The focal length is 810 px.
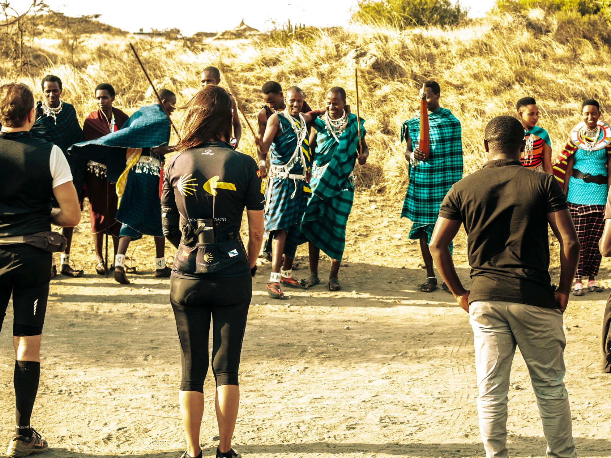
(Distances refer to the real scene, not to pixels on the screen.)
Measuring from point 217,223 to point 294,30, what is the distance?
61.0 feet

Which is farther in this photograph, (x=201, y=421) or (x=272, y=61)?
(x=272, y=61)

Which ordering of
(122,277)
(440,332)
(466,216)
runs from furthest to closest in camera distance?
(122,277) → (440,332) → (466,216)

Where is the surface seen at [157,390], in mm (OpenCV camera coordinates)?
(-920, 1005, 5220)

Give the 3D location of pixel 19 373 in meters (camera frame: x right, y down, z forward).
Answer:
(-1.42, 0.72, 4.22)

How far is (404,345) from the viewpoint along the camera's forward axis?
622cm

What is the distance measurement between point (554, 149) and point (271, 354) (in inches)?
376

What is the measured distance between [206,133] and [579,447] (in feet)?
8.14

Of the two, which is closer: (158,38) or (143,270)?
(143,270)

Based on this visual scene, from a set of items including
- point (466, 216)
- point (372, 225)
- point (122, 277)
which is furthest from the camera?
point (372, 225)

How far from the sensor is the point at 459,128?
7.99 m

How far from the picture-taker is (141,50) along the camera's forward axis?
22.1 m

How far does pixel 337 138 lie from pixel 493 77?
10.7 meters

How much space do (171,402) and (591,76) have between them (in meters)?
15.4

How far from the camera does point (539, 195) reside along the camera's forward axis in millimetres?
3505

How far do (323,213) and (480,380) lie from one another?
462cm

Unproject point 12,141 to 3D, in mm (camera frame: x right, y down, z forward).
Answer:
(-1446, -436, 4108)

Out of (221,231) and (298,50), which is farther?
(298,50)

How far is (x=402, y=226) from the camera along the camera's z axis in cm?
1108

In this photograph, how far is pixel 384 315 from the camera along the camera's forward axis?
7199mm

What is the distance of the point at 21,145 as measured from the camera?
4.09 m

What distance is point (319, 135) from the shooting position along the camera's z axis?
27.1ft

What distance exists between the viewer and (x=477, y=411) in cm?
480
